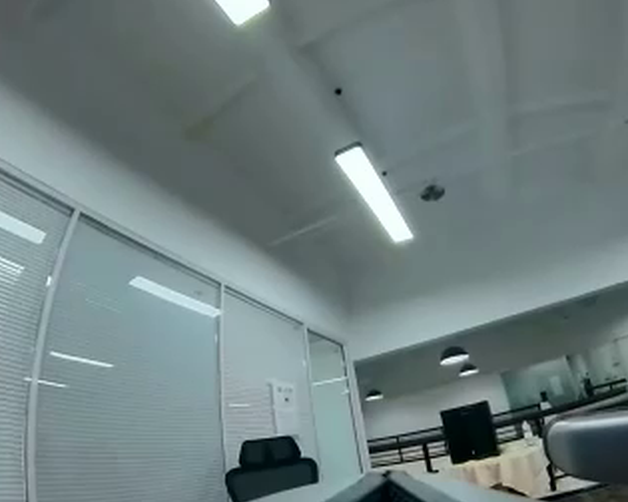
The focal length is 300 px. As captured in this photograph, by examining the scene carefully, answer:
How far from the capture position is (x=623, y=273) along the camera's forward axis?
233.4 cm

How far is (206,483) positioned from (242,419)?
19.68 inches

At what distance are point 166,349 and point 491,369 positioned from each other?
4750mm

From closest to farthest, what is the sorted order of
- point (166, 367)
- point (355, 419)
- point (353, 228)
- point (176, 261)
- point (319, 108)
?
point (166, 367) → point (176, 261) → point (319, 108) → point (355, 419) → point (353, 228)

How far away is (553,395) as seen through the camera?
3382mm

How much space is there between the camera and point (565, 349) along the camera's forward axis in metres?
3.668

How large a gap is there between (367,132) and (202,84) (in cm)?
145.4

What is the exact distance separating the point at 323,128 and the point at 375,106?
1.611ft

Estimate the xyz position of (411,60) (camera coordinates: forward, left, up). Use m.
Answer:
(2.228, -0.708, 1.567)

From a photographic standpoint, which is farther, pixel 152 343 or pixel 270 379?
pixel 270 379

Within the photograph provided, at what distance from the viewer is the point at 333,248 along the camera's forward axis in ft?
13.440

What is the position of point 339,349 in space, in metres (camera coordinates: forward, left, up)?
(3.545, -0.298, -1.209)

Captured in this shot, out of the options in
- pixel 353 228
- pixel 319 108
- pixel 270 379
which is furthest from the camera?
pixel 353 228

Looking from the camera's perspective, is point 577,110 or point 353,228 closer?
point 577,110

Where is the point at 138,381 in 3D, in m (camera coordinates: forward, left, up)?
(1.409, 0.944, -0.629)

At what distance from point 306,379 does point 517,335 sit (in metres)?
3.943

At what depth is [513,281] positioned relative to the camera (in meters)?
3.046

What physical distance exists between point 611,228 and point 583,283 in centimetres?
91.8

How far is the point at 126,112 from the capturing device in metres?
2.043

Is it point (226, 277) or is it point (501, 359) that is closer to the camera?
point (226, 277)

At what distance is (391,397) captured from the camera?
4.747m

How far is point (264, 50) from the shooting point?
2.148 metres

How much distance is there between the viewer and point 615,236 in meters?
2.582
